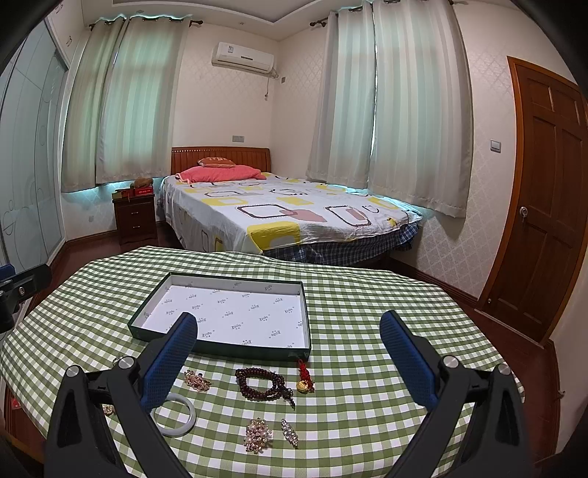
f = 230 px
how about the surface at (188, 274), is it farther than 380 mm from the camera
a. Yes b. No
a
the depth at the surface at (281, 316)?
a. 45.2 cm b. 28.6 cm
a
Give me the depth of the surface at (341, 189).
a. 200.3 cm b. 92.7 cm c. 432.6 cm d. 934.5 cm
a
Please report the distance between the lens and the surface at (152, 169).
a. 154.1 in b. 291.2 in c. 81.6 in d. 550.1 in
c
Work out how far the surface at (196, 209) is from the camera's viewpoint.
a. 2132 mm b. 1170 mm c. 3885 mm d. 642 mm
b
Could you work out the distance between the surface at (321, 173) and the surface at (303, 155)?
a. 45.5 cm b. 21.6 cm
a
